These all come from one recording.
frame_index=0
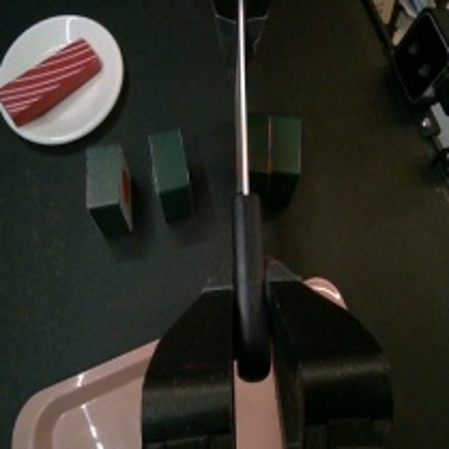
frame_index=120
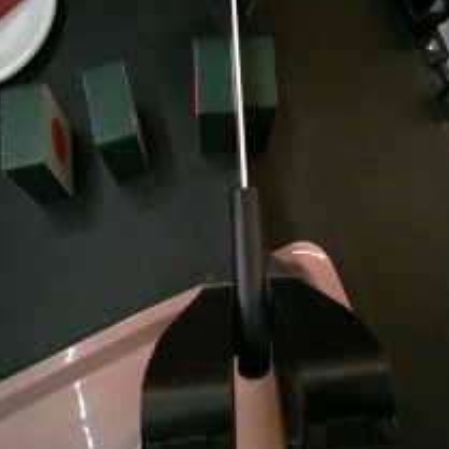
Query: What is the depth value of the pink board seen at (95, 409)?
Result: approx. 0.195 m
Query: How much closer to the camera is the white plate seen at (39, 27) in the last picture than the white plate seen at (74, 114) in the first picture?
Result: 0.063 m
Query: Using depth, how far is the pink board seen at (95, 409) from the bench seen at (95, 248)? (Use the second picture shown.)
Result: approx. 0.074 m
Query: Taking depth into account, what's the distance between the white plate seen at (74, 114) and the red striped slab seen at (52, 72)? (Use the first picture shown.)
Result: approx. 0.035 m
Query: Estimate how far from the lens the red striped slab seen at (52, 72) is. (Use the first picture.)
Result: approx. 0.308 m
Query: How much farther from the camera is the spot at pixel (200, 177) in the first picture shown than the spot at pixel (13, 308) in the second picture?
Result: 0.082 m
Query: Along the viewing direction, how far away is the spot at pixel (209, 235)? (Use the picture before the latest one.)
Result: approx. 0.280 m
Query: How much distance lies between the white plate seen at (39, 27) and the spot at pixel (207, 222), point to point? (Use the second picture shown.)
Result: approx. 0.161 m
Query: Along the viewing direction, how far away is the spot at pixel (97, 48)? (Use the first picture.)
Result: approx. 0.328 m
